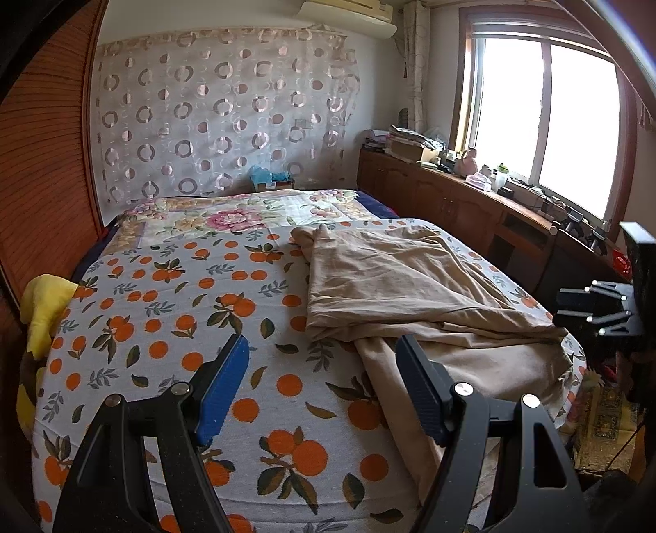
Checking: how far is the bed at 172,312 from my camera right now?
The z-distance from the camera to the bed at 172,312 is 0.23 m.
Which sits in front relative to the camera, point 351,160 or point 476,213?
Between point 351,160 and point 476,213, the one that comes first in depth is point 476,213.
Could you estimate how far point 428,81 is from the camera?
The depth at point 428,81 is 1.58 m.
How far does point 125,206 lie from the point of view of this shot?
The image puts point 125,206 at a depth of 1.53 m.
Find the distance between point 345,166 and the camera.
Measured from the camera, point 345,166 is 2.17 m away.
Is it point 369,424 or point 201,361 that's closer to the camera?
Looking at point 369,424 and point 201,361, the camera sits closer to point 369,424.
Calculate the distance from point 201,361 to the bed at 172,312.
Straight-line distance, point 201,361 to the bed at 172,312: 0.08 m.
